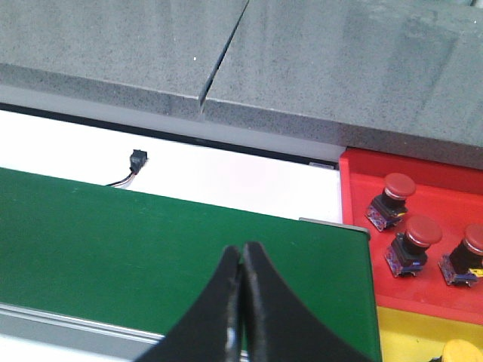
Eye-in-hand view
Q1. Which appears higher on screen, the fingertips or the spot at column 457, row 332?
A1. The fingertips.

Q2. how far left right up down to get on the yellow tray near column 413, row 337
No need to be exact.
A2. 0.18 m right, 0.23 m down.

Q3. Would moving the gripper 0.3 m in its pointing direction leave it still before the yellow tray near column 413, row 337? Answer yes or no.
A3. No.

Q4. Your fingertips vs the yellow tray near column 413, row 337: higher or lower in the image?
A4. Higher.

